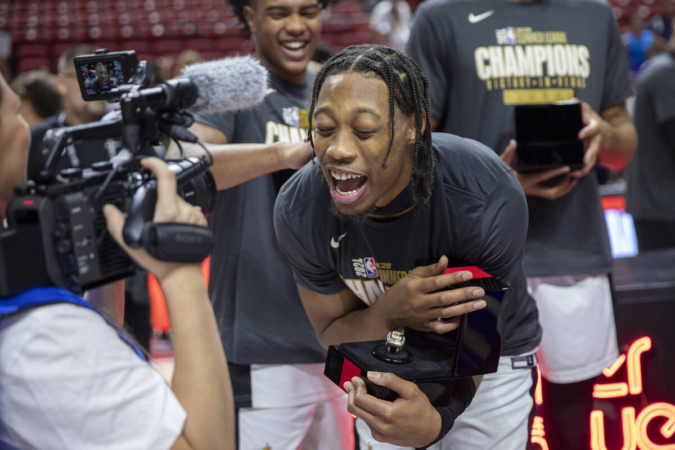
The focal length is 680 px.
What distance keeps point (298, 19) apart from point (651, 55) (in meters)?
6.38

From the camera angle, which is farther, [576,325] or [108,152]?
[108,152]

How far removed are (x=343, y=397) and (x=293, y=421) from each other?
194 mm

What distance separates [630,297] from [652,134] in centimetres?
174

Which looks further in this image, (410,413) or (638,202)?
(638,202)

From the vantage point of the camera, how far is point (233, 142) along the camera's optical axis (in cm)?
204

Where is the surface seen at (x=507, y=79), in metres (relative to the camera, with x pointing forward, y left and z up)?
(2.10, -0.52, 0.45)

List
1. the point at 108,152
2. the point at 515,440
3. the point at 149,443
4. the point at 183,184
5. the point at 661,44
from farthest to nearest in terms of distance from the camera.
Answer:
1. the point at 661,44
2. the point at 108,152
3. the point at 515,440
4. the point at 183,184
5. the point at 149,443

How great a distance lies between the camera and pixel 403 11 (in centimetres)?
849

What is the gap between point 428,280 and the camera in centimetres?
139

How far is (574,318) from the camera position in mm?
2178

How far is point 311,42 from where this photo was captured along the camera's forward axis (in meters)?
2.16

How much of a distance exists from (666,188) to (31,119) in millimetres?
3868

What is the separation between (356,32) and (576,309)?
852 cm

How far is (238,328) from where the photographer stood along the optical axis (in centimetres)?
204

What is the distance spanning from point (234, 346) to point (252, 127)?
658mm

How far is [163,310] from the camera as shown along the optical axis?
4715mm

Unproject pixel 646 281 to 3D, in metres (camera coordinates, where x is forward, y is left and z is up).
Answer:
(2.64, -1.19, -0.22)

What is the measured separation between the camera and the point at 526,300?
1722 millimetres

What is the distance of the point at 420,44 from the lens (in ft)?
7.11

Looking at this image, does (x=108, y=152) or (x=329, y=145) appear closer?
(x=329, y=145)

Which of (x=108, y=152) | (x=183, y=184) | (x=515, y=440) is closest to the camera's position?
(x=183, y=184)

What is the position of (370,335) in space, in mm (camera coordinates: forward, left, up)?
(1606, -79, -259)
